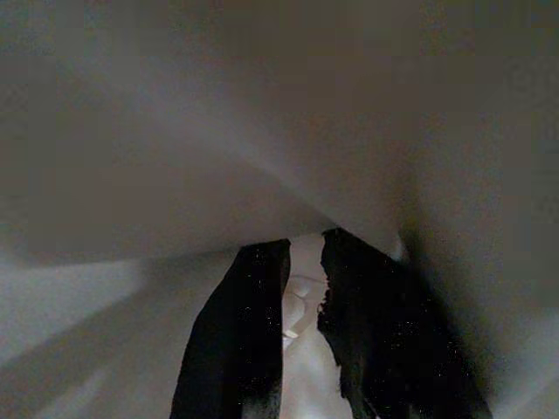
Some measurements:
**Question:** From this vantage point, how far off is the spot at [44, 326]? Reply in plain English.
**Answer:** Somewhere near 8 cm.

**Question:** Estimate the camera's range to the spot at [400, 222]. Reply in plain English.
**Answer:** Its depth is about 7 cm.

**Question:** Determine whether the spot at [241, 256] is located at a distance greater than 3.5 cm from the camera. Answer yes or no.
**Answer:** Yes.

**Question:** Depth of the spot at [359, 270] from the viewer? Reply in plain English.
**Answer:** Estimated at 7 cm.

**Question:** How far does the spot at [532, 61] lie from the point of view of this shot? Reply in plain English.
**Answer:** Somewhere near 7 cm.

